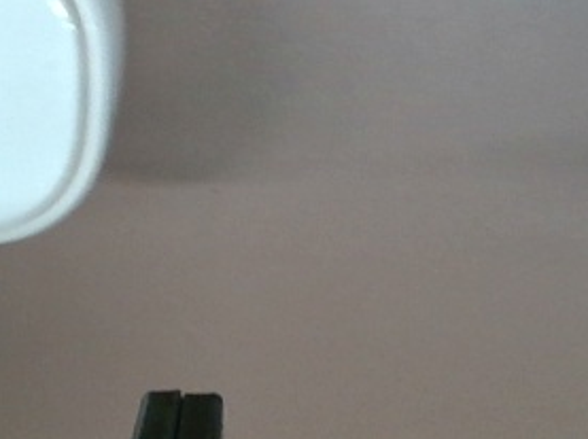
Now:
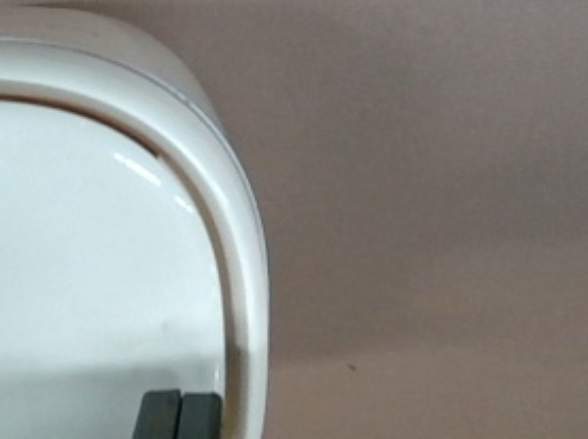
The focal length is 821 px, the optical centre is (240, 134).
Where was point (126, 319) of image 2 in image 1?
[23, 54]
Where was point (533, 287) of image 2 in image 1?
[341, 145]
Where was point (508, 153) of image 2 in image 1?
[324, 47]
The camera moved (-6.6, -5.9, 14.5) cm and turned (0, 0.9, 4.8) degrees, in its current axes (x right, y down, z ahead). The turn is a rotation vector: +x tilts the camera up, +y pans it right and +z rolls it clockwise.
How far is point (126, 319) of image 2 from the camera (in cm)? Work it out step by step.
Same point in image 1: (23, 54)
Lens distortion: small
Corrected for the turn = (23, 54) rotated by (0, -0.9, -4.8) degrees = (3, 73)
Shift in y = 73 - 319 = -246 px
Pixels from centre = 73 - 134 = -61 px
Depth = (focal length × move down - pixels from centre × move ahead) / shift = (821 × (-5.9) - (-61) × 14.5) / (-246) = (-4843.9 - (-884.5)) / (-246) = -3959.4 / (-246) = 16.1 cm
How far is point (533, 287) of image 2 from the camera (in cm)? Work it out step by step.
Same point in image 1: (341, 145)
Lens distortion: small
Corrected for the turn = (341, 145) rotated by (0, -0.9, -4.8) degrees = (329, 137)
Shift in x = 329 - 533 = -204 px
Pixels from centre = 329 - 240 = 89 px
Depth = (focal length × move right - pixels from centre × move ahead) / shift = (821 × (-6.6) - 89 × 14.5) / (-204) = (-5418.6 - 1290.5) / (-204) = -6709.1 / (-204) = 32.9 cm
